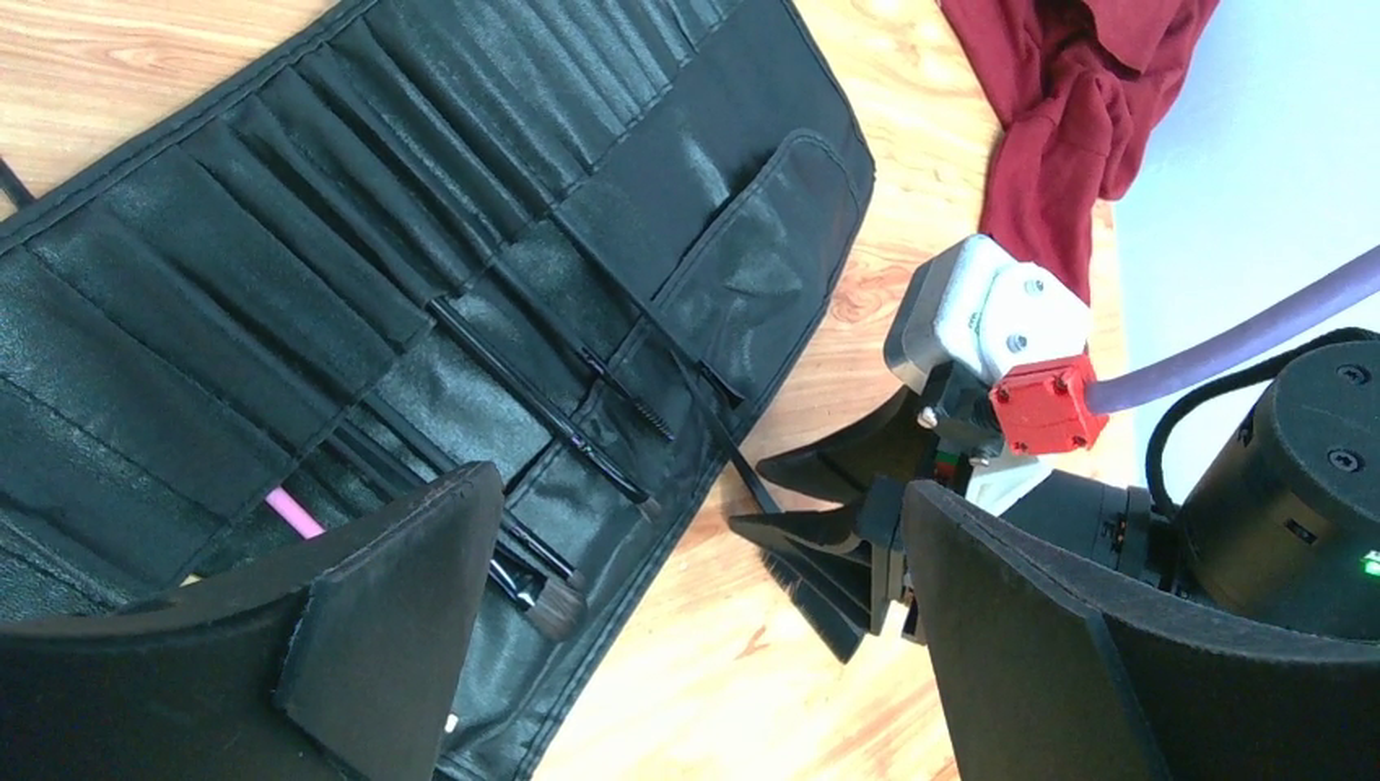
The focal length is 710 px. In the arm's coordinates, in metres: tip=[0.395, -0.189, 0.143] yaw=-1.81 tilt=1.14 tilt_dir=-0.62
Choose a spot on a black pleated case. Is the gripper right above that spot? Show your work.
Black pleated case: at (601, 155)
Where the gripper would land: (475, 483)
Gap right in the picture ≈ 0.040 m
Gap up in the picture ≈ 0.131 m
Picture right, in the arm's axes = (cos(yaw), sin(yaw)) = (cos(-1.81), sin(-1.81)) = (-0.237, -0.972)
Picture up, in the arm's axes = (-sin(yaw), cos(yaw)) = (0.972, -0.237)
Move = gap right × picture right + gap up × picture up = 0.040 × (-0.237, -0.972) + 0.131 × (0.972, -0.237) = (0.118, -0.070) m
Goal = tip + move = (0.395, -0.189) + (0.118, -0.070) = (0.513, -0.259) m
Length of the move = √(0.118² + (-0.070)²) = 0.137 m
Lined up (within 0.02 m)? 0.137 ≥ 0.02, so no
